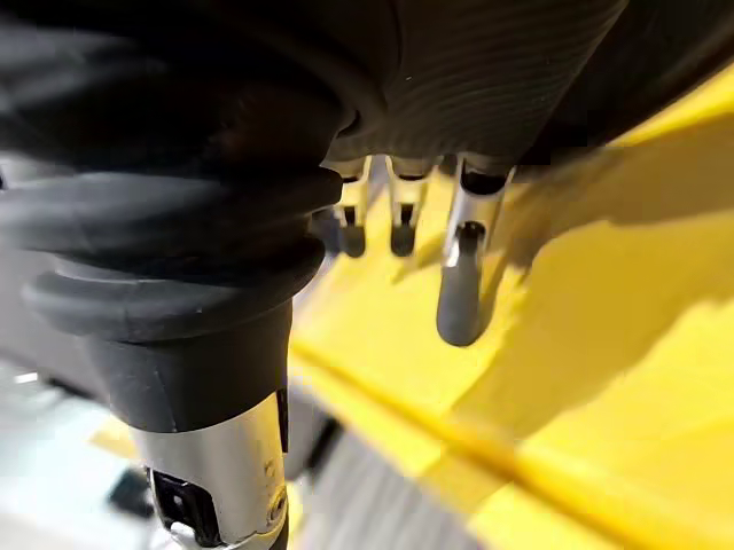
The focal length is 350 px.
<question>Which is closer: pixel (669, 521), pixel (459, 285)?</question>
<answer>pixel (669, 521)</answer>
